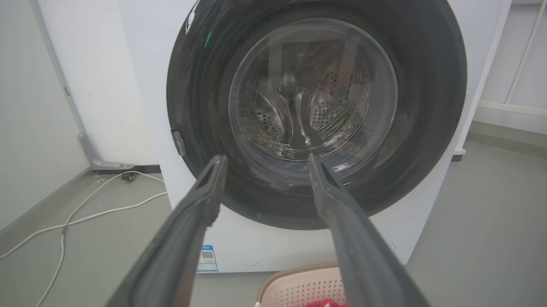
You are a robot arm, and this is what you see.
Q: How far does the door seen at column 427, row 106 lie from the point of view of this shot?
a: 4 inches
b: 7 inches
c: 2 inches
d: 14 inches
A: d
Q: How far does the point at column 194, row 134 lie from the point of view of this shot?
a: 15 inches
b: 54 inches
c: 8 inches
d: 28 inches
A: a
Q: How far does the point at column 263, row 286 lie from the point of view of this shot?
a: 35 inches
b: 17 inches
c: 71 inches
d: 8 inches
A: b
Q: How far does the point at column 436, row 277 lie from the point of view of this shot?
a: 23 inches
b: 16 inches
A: a
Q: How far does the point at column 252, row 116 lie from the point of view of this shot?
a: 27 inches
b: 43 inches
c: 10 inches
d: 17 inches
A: d
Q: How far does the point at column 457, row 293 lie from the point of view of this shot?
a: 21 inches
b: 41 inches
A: a
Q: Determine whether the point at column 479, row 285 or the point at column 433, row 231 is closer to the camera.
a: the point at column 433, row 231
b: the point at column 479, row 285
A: b
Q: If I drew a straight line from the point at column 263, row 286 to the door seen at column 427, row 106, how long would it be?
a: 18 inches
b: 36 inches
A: a
